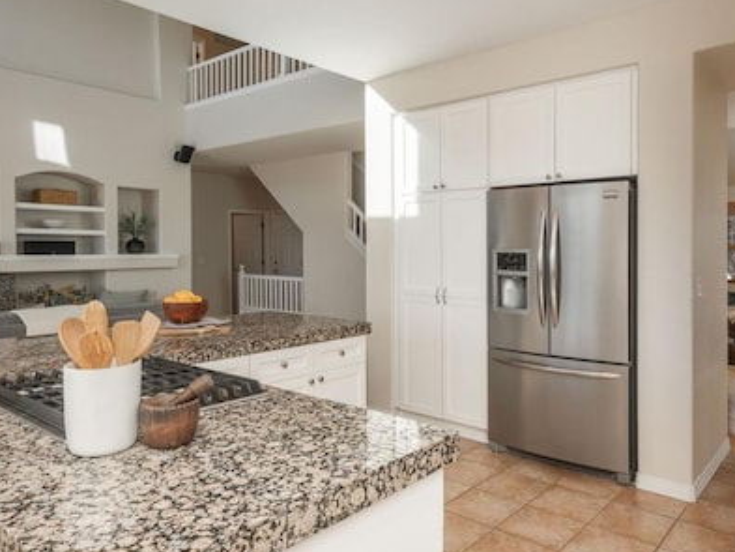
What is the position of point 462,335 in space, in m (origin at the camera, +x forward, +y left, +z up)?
(3.79, -0.65, -0.40)

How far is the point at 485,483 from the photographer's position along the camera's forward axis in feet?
10.3

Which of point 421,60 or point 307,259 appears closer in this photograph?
point 421,60

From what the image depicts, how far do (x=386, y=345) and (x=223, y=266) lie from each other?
6.45 meters

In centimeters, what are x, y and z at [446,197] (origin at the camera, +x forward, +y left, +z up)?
(384, -55, 54)

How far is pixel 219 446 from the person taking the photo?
45.3 inches

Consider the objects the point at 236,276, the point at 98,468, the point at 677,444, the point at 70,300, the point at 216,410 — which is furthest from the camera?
the point at 236,276

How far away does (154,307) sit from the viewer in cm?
580

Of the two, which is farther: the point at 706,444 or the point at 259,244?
the point at 259,244

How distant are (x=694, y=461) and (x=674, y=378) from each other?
17.1 inches

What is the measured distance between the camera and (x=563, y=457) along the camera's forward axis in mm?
3262

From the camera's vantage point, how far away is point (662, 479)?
2.96 meters

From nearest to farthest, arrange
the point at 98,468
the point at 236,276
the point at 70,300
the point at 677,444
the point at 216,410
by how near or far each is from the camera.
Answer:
the point at 98,468 < the point at 216,410 < the point at 677,444 < the point at 70,300 < the point at 236,276

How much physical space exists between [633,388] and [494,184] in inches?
57.6

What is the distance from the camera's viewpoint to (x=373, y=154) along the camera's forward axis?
14.1 ft

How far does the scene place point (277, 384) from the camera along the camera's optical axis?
2.62m

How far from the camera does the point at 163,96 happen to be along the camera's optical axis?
7885mm

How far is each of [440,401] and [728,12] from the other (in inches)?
111

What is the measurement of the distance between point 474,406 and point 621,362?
1.08 m

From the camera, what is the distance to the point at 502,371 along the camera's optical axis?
3.52 m

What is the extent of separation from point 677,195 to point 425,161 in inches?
66.4

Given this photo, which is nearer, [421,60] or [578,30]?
[578,30]

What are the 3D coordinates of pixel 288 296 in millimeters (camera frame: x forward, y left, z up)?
(8054, 1081, -282)
